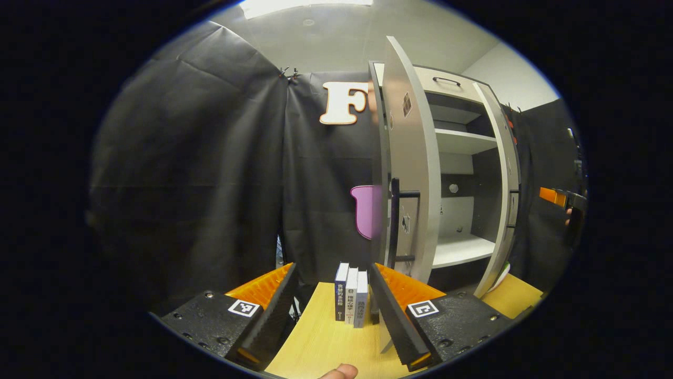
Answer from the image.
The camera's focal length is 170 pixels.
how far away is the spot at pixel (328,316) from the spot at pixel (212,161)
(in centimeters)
Roughly 79 centimeters
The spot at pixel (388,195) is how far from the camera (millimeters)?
Roughly 408 millimeters
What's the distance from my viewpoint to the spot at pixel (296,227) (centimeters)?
Roughly 77 centimeters
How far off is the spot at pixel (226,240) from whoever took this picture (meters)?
Roughly 0.40 meters
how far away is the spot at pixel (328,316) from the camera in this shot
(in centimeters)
Roughly 54 centimeters
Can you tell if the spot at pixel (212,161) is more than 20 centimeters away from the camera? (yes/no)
Yes
